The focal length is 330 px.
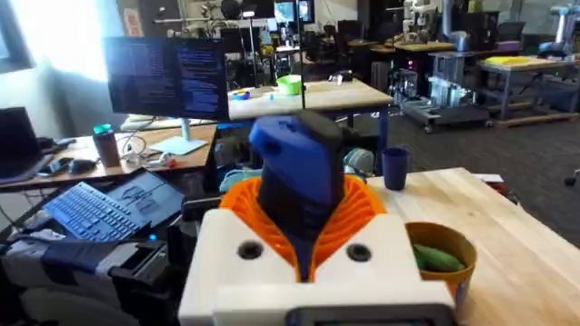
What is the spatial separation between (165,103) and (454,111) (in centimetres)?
334.6

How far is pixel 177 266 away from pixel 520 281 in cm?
56.3

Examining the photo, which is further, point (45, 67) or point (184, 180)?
point (45, 67)

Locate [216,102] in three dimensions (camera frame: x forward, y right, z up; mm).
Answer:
(1376, -302, 253)

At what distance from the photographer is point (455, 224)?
71.9cm

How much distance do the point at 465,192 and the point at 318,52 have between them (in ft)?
14.501

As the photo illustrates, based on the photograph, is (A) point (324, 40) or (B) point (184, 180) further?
(A) point (324, 40)

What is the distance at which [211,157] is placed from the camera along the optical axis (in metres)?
1.553

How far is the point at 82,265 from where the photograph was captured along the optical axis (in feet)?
1.240

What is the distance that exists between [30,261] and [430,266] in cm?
55.5

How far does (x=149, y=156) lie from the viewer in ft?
4.890

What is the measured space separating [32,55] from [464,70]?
4.215 meters

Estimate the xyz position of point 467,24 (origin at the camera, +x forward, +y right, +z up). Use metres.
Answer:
(3.867, 2.097, 1.634)

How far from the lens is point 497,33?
3824 mm

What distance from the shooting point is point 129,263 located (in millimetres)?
377

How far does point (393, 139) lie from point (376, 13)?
2.431 metres

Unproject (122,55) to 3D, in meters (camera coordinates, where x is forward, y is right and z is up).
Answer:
(1.425, -0.718, 0.460)

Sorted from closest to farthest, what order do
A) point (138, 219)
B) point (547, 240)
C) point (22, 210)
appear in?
point (547, 240) < point (138, 219) < point (22, 210)

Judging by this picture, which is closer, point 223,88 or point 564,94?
point 223,88

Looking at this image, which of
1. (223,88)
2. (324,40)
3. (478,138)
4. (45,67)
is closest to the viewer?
(223,88)

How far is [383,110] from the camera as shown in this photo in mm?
2122

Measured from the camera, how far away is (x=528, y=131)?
3385 mm

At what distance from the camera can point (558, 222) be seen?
203.5 cm
